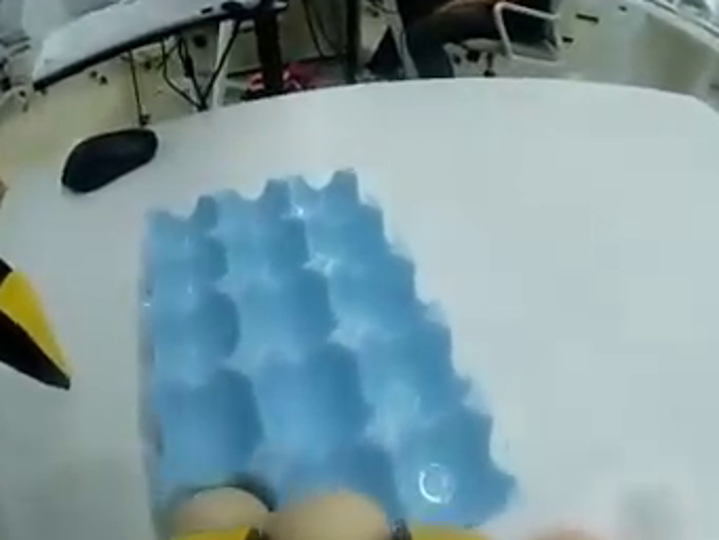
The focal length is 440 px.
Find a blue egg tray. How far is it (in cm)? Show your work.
Pixel: (300, 374)
Opposite edges: (142, 356), (449, 347)
Span in pixels = sqrt((449 - 142)**2 + (356 - 347)**2) = 307 px
Real span ~ 15.4 cm
Distance = focal length * real span / span in pixels = 440 * 15.4 / 307 = 22.1 cm
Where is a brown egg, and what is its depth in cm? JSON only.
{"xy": [332, 538], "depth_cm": 10.0}
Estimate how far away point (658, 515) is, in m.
0.15
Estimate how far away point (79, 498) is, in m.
0.19
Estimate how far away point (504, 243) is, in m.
0.30
